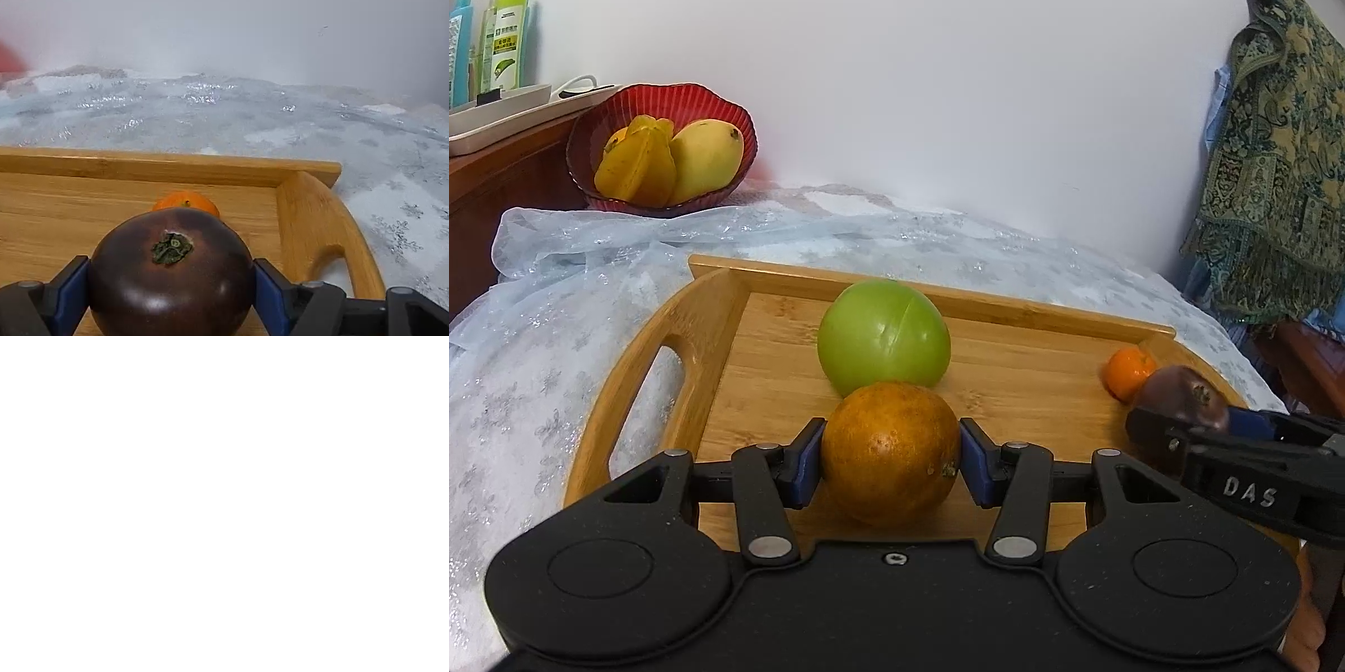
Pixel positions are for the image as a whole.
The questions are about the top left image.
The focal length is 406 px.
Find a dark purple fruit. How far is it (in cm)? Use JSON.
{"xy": [171, 287], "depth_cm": 12.0}
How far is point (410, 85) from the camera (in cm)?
54.4
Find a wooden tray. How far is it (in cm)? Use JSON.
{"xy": [90, 160], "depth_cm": 27.4}
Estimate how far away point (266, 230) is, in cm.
23.0
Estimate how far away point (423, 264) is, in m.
0.208
